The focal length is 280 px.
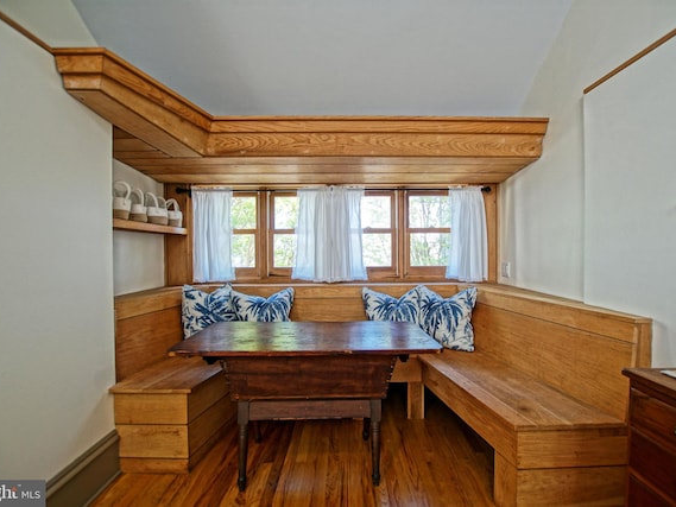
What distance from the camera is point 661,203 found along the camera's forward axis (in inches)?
48.4

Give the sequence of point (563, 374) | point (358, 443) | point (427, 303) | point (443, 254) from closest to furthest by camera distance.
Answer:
point (563, 374) → point (358, 443) → point (427, 303) → point (443, 254)

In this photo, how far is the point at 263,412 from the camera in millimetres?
1490

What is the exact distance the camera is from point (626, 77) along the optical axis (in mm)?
1383

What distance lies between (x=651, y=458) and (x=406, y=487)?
3.45ft

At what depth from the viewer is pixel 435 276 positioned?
2746 millimetres

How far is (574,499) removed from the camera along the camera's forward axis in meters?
1.23

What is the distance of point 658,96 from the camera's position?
1.24 m

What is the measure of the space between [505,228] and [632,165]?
117cm

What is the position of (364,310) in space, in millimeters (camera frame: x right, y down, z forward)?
(233, 499, 2466)

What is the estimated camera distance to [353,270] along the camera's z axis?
2609 millimetres

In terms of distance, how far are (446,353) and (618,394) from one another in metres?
0.96

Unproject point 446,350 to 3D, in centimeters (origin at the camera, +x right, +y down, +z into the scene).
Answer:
(83, 74, 214)

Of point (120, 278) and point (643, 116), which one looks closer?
point (643, 116)

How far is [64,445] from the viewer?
1336mm

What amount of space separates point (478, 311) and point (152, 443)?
2.33 metres

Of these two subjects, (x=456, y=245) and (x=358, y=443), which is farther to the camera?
(x=456, y=245)

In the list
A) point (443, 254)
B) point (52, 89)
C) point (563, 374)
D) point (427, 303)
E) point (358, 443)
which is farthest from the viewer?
point (443, 254)

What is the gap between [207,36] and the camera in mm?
1810

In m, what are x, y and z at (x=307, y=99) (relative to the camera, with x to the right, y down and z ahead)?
(-0.23, -1.16, 2.13)

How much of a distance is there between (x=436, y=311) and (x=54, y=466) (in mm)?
2312

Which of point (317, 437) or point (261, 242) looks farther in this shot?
point (261, 242)

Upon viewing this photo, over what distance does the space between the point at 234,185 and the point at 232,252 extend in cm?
62
